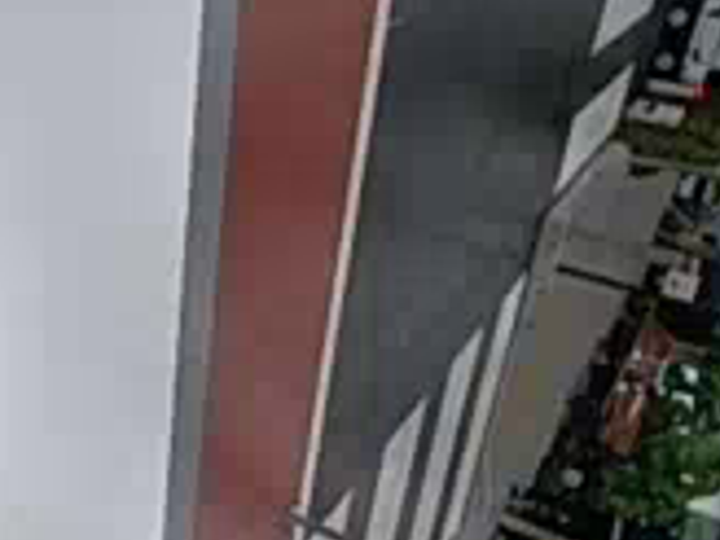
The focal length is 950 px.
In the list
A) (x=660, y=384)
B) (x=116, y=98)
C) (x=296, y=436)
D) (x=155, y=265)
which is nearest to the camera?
(x=116, y=98)

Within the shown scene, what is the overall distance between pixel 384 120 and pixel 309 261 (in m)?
0.59

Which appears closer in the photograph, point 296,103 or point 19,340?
point 19,340

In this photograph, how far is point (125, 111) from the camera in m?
0.45

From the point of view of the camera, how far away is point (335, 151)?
300.9 centimetres

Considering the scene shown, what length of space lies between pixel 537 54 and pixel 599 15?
138.4 centimetres

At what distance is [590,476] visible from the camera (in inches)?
425.32

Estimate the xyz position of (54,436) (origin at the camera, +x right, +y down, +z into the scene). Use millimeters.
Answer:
(-156, 86, 469)

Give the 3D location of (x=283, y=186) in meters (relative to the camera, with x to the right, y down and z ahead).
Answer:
(-0.225, -0.235, 2.727)

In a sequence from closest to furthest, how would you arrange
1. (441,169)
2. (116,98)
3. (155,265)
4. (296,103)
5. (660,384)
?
(116,98) < (155,265) < (296,103) < (441,169) < (660,384)

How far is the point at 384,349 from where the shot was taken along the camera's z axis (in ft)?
13.84

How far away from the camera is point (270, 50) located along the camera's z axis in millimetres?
2400

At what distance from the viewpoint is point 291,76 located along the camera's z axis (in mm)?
2559

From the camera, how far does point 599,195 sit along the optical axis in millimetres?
8134

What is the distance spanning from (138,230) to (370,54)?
2.64 m

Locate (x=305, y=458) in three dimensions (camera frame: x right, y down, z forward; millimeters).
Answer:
(-217, 723, 3665)

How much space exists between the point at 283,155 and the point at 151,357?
2.16 meters

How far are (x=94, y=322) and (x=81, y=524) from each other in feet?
0.43

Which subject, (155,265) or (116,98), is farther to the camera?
(155,265)

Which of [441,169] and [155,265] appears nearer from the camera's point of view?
[155,265]

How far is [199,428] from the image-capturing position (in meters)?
2.66

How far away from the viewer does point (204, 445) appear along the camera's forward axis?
2.74 m

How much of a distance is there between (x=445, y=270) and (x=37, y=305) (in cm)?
435.0
